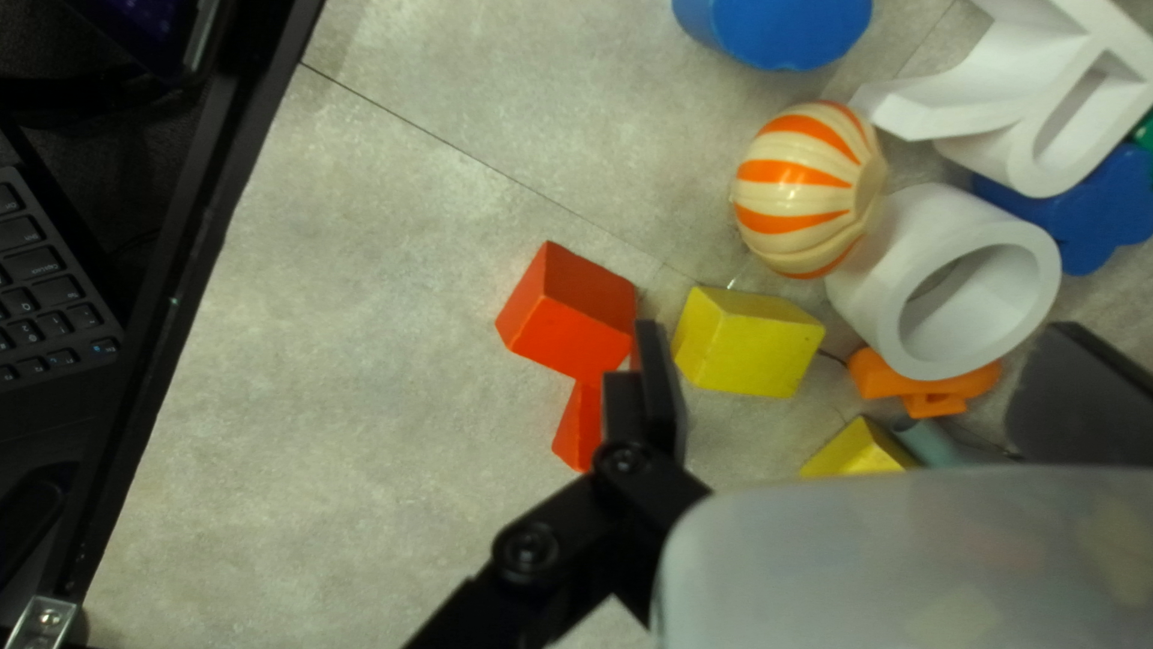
**Question:** need width of the striped ball located at (x=814, y=170)
A. 4.4 centimetres B. 2.0 centimetres C. 9.5 centimetres D. 20.6 centimetres
**Answer:** A. 4.4 centimetres

**Question:** Need depth of the white roll located at (x=946, y=323) from the camera.
A. 12.5 centimetres B. 50.1 centimetres C. 25.1 centimetres
**Answer:** C. 25.1 centimetres

**Question:** Estimate depth: the striped ball located at (x=814, y=170).
A. 18.7 centimetres B. 11.0 centimetres C. 53.6 centimetres D. 31.7 centimetres
**Answer:** A. 18.7 centimetres

**Question:** What's the distance between the yellow block located at (x=746, y=341) and the white roll located at (x=946, y=323)?
A. 8.8 centimetres B. 14.3 centimetres
**Answer:** A. 8.8 centimetres

